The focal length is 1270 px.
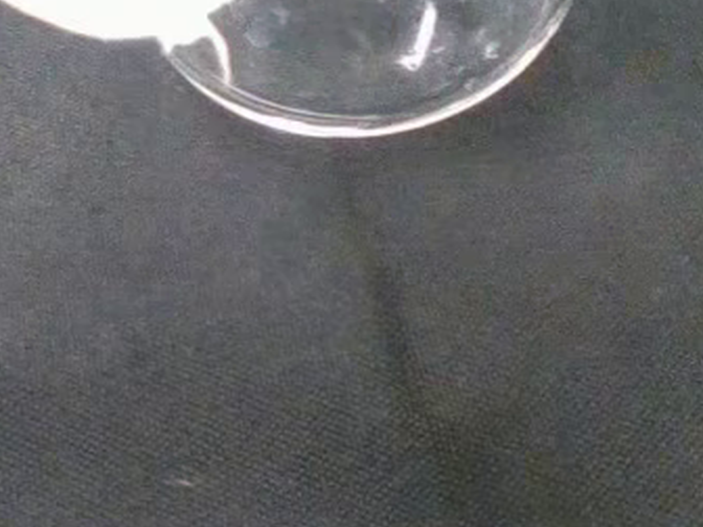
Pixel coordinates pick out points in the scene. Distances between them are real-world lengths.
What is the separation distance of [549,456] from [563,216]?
34 millimetres

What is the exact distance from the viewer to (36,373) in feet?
0.502

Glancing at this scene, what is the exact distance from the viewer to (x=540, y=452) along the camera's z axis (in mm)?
147

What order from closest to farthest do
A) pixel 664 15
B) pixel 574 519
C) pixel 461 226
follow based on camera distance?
1. pixel 574 519
2. pixel 461 226
3. pixel 664 15

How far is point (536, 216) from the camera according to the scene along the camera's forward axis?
0.542ft

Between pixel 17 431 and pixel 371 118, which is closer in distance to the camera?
pixel 17 431

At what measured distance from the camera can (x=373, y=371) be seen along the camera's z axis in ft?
0.502

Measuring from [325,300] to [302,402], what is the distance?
15mm

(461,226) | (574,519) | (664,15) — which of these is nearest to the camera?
(574,519)

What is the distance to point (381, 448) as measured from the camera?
0.147 metres

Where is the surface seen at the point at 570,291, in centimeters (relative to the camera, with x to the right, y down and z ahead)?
(2.7, 0.4, 15.9)

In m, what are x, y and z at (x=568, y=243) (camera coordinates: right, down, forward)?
(0.027, -0.002, 0.163)

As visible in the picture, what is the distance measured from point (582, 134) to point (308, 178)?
0.121ft

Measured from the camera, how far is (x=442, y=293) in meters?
0.159

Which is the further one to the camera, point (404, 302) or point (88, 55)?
point (88, 55)

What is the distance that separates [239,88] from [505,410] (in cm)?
6.0

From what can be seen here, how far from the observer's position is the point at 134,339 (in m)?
0.156

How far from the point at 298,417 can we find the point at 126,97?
0.056 meters

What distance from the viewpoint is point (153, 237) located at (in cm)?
16.4

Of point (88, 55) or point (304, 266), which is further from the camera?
point (88, 55)

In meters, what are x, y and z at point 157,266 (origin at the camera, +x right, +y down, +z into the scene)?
(-0.025, 0.000, 0.162)

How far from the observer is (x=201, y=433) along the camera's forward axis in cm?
14.8
